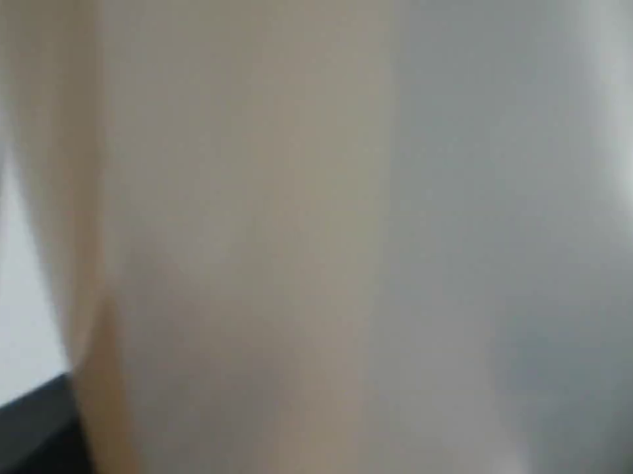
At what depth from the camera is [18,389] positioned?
32.6cm

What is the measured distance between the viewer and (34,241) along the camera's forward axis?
31.1 centimetres

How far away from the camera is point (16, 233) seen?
0.982 ft

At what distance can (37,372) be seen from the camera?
0.34 m
